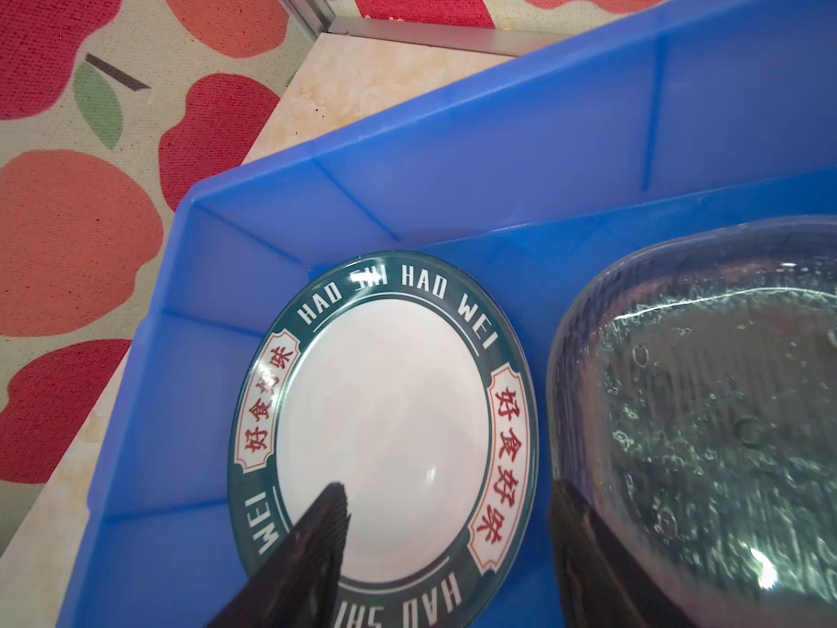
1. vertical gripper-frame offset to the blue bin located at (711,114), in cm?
up by 8.6 cm
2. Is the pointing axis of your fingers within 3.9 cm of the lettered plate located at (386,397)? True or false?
false
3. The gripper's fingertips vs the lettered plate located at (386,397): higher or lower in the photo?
lower
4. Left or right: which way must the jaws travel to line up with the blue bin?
right
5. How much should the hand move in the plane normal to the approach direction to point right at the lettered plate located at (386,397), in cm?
left by 3.2 cm, down by 4.9 cm
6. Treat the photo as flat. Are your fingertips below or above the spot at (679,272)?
below
